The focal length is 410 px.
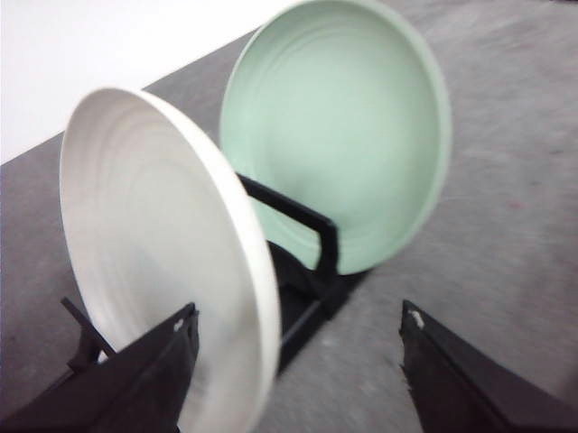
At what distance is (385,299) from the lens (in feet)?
1.044

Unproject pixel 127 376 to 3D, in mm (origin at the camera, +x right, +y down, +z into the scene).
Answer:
(-34, 32, 82)

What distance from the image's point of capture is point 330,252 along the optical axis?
0.272 metres

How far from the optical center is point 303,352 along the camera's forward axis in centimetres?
29.6

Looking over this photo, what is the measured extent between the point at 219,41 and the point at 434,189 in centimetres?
60.2

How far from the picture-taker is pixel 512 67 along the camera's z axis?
54.7 cm

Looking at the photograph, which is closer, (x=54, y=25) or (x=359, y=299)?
(x=359, y=299)

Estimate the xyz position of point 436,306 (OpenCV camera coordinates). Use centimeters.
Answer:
(10.1, 6.8, 30.7)

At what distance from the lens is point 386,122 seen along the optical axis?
296mm

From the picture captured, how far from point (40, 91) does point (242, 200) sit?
556 millimetres

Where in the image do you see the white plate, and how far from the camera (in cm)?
(144, 216), 25.6 cm

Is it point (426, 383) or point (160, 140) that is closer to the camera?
point (426, 383)

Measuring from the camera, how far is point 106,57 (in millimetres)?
613

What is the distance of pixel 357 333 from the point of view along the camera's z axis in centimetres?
30.0

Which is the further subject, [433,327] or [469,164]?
[469,164]

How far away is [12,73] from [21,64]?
17 millimetres

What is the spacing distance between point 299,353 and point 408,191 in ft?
0.443

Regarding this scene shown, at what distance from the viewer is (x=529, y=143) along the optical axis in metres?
0.430
